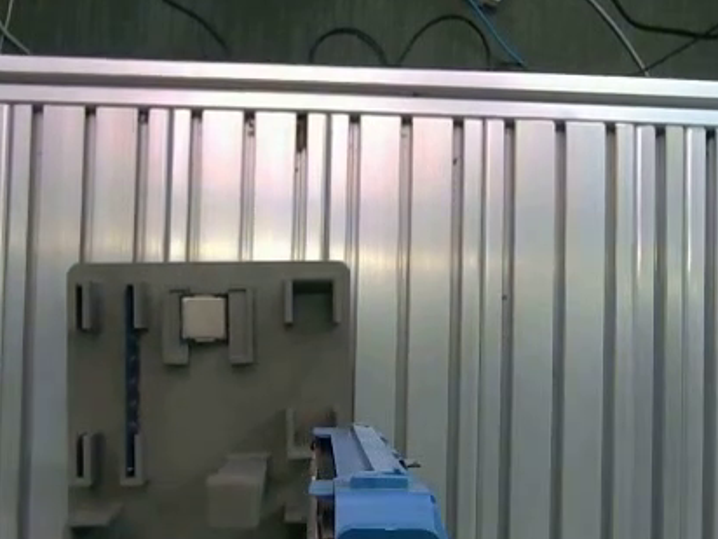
The depth at the spot at (213, 388) is 0.50 m.
In this image, the depth of the spot at (530, 4) is roughly 1.47 m.
The spot at (147, 325) is at a depth of 0.50 m.
